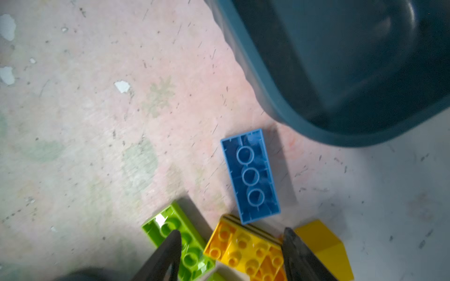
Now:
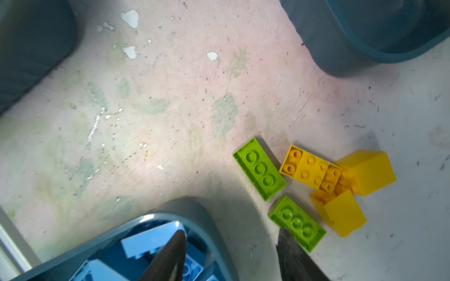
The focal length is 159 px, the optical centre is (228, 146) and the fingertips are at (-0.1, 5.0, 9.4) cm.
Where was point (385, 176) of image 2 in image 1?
[342, 273]
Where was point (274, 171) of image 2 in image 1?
[200, 247]
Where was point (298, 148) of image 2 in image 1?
[232, 220]
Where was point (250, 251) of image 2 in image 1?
out of view
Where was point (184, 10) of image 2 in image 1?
[81, 20]
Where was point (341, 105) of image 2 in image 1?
[298, 162]
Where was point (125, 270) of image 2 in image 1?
out of view
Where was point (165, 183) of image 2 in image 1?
[62, 250]
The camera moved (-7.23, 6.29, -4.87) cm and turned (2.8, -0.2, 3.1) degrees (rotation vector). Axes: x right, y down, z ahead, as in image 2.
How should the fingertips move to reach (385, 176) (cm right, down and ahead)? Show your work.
Same point in image 1: (342, 273)
Lens distortion: small
Corrected for the turn = (342, 273) rotated by (-2.8, 0.2, -3.1) degrees = (355, 280)
Shift in y = 280 - 176 = 104 px
Pixels from centre = 280 - 146 = 134 px
Depth = (focal length * move down - pixels from centre * move ahead) / shift = (159 * 6.29 - 134 * (-4.87)) / 104 = (1000.11 - (-652.58)) / 104 = 1652.69 / 104 = 15.9 cm
Right of the camera ≈ 15.8 cm
Down from the camera ≈ 2.8 cm
From the fingertips = (right, down, depth) - fingertips = (15.8, 2.8, 15.9) - (-0.1, 5.0, 9.4) = (15.9, -2.2, 6.5) cm
Is that point where the fingertips would close? no
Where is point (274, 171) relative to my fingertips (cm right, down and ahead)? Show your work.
Same point in image 1: (200, 247)
Lens distortion: small
Corrected for the turn = (200, 247) rotated by (-2.8, 0.2, -3.1) degrees = (206, 260)
Shift in y = 260 - 171 = 89 px
Pixels from centre = 260 - 146 = 114 px
Depth = (focal length * move down - pixels from centre * move ahead) / shift = (159 * 6.29 - 114 * (-4.87)) / 89 = (1000.11 - (-555.18)) / 89 = 1555.29 / 89 = 17.5 cm
Right of the camera ≈ 5.1 cm
Down from the camera ≈ 2.6 cm
From the fingertips = (right, down, depth) - fingertips = (5.1, 2.6, 17.5) - (-0.1, 5.0, 9.4) = (5.2, -2.4, 8.1) cm
Is that point where the fingertips would close? no
